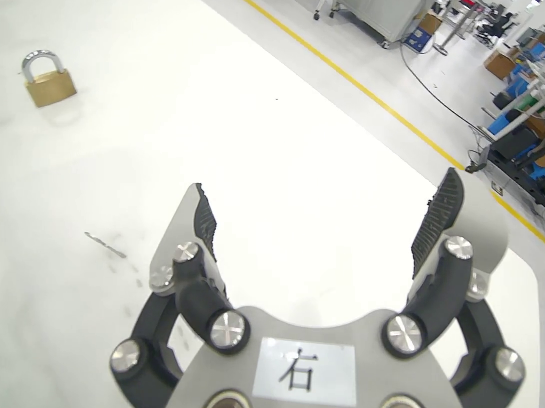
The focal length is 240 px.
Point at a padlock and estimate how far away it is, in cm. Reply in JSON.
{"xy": [50, 87], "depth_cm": 24.4}
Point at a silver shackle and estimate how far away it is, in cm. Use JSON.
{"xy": [58, 64], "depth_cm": 24.2}
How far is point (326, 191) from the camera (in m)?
0.330
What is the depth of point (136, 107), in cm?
29.2
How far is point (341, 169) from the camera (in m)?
0.364
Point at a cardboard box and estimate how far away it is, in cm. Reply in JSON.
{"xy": [497, 64], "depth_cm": 472.6}
